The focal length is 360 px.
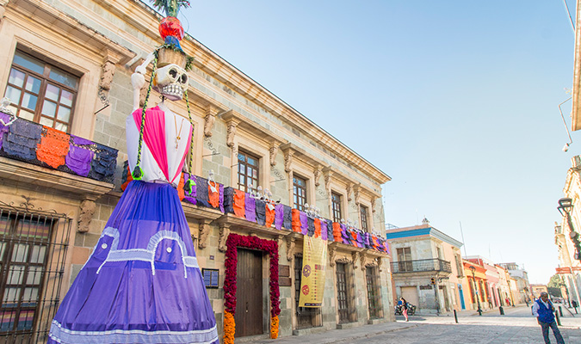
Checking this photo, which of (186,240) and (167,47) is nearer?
(186,240)

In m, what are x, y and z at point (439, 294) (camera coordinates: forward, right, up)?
(27.19, 11.09, -9.14)

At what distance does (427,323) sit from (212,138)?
46.8ft

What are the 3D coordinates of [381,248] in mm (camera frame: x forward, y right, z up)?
(18062, 4516, -3813)

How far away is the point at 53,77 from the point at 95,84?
0.80m

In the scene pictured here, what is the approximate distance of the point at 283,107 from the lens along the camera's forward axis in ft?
45.0

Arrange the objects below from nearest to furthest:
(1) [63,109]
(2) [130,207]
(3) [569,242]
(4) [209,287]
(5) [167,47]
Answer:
(2) [130,207] < (5) [167,47] < (1) [63,109] < (4) [209,287] < (3) [569,242]

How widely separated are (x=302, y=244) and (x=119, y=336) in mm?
9836

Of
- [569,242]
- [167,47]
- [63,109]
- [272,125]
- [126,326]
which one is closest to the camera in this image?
[126,326]

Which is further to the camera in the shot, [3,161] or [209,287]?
[209,287]

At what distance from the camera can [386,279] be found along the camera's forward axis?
1884 cm

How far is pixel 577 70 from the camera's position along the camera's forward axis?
34.3 feet

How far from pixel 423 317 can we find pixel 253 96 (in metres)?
19.0

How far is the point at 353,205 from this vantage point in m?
18.0

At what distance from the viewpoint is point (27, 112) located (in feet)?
23.8

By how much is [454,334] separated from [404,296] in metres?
17.2

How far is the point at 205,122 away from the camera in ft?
34.8

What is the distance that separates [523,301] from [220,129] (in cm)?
8108

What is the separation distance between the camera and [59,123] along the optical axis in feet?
25.0

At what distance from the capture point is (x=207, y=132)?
10.5 m

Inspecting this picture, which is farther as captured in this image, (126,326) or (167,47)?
(167,47)

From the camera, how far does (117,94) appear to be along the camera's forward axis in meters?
8.62

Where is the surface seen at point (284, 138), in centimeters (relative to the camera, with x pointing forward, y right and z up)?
(1380, -23, 129)
